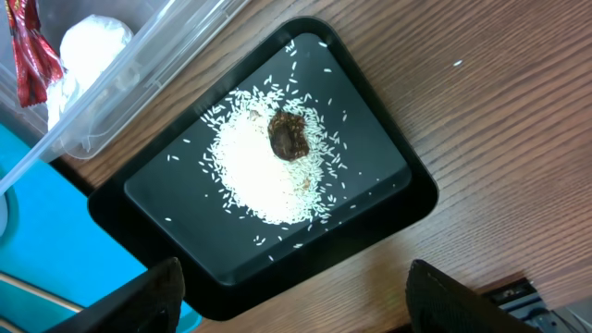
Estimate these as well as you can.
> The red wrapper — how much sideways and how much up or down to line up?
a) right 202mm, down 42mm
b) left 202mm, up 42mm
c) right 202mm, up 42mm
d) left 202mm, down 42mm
b) left 202mm, up 42mm
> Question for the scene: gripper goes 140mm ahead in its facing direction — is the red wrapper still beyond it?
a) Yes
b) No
a) Yes
